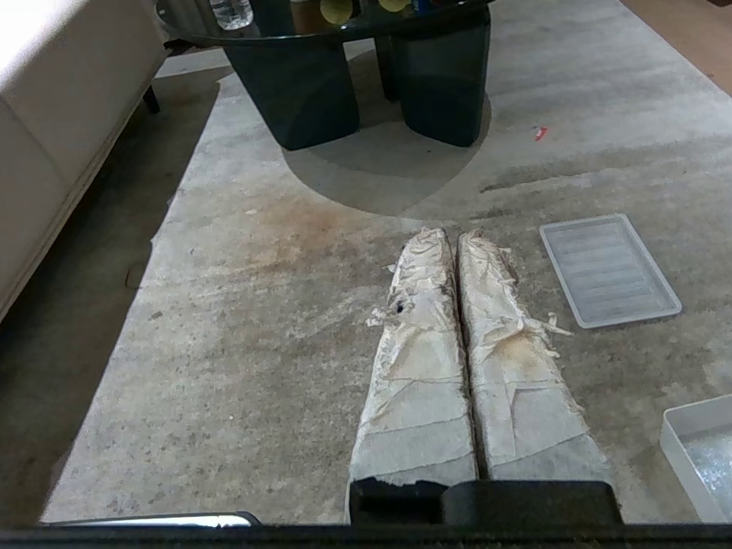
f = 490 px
Out of the spot at (1, 437) and the spot at (174, 508), which is closer in?
The spot at (174, 508).
Calculate the distance from the spot at (204, 243) to the spot at (36, 218). A rough figure will do.
Approximately 330 millimeters.
Identify whichever of the spot at (322, 72) and the spot at (120, 367) lies farther from the camera.
That would be the spot at (322, 72).
Quick one: depth of the spot at (204, 243)? A rough figure will do.
Depth: 1228 millimeters.
camera to the spot at (36, 218) distance pls
A rough figure will do.
I'd estimate 1064 millimeters.
is the camera less than 1500 millimeters away from the spot at (145, 345)
Write 1 for yes and 0 for no.
1
distance the spot at (120, 367) and the spot at (322, 72)
A rough figure will do.
Close to 836 millimeters.
